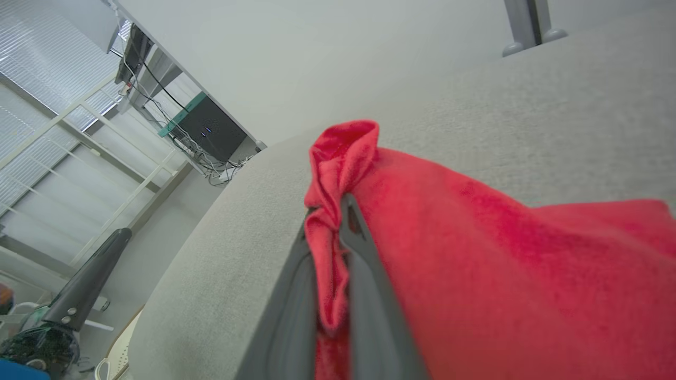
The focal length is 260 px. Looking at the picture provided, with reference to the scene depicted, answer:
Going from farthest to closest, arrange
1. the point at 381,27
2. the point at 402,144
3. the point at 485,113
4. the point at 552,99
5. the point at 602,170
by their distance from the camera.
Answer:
the point at 381,27 → the point at 402,144 → the point at 485,113 → the point at 552,99 → the point at 602,170

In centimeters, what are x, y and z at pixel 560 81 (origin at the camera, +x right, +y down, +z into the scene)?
(19.6, -9.3, 22.0)

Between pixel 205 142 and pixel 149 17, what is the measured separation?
1.13m

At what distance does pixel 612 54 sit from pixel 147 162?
11.806 ft

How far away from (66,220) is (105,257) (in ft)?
11.42

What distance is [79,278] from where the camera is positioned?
185 millimetres

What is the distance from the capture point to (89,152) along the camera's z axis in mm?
2557

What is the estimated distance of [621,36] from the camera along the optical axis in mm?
220

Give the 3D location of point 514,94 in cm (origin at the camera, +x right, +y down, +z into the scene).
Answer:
(16.8, -8.8, 24.2)

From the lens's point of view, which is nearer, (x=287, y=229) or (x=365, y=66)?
(x=287, y=229)

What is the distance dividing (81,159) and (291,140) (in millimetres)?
3182

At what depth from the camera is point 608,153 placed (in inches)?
6.09

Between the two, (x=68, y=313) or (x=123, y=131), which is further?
(x=123, y=131)

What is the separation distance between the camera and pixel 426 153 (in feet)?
0.83

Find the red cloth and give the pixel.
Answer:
[502,274]

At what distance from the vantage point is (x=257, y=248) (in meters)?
0.32

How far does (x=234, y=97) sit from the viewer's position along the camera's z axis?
99.9 cm

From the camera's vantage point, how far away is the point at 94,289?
189 mm
